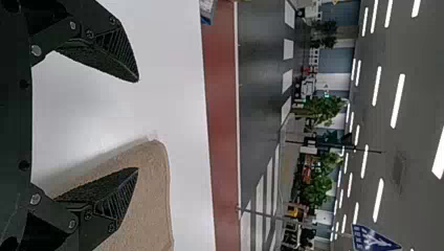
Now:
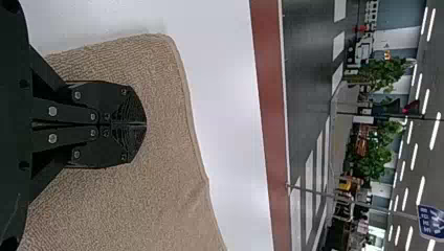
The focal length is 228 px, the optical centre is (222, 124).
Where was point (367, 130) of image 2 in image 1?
[311, 160]
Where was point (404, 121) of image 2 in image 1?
[341, 153]
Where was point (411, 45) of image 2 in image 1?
[344, 88]
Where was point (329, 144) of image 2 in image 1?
[278, 171]
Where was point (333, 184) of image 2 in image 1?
[282, 211]
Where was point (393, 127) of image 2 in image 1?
[332, 157]
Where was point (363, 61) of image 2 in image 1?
[308, 96]
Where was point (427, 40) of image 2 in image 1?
[356, 84]
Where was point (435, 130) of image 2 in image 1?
[364, 159]
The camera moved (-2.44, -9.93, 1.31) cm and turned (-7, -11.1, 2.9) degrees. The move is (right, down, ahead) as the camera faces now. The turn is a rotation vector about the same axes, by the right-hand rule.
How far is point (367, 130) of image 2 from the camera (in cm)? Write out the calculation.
In image 1: (311, 160)
Lens distortion: small
Corrected for the turn = (311, 160) rotated by (7, 11.1, -2.9) degrees = (367, 128)
Shift in y = 128 - 130 = -2 px, too small to triangulate
Depth ≈ 1152.1 cm
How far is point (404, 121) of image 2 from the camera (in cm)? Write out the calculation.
In image 1: (341, 153)
Lens distortion: small
Corrected for the turn = (341, 153) rotated by (7, 11.1, -2.9) degrees = (404, 119)
Shift in y = 119 - 121 = -2 px, too small to triangulate
Depth ≈ 1137.6 cm
